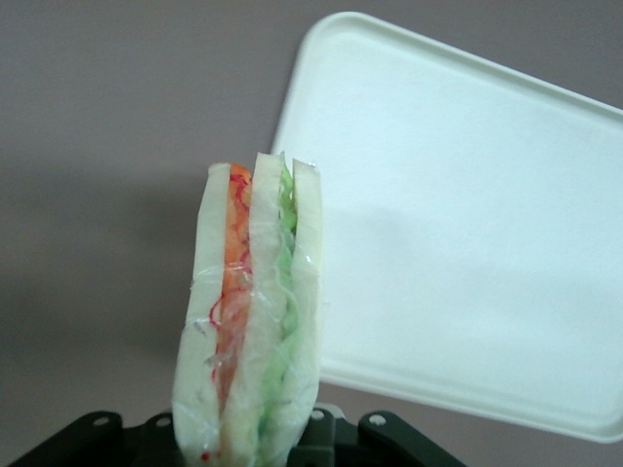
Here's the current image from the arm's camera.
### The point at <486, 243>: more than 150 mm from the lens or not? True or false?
true

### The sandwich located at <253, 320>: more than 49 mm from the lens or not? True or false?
true

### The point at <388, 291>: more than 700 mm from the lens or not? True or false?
false

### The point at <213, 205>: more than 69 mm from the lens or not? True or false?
true

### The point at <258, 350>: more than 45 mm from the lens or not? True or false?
true

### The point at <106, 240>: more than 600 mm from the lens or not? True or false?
false

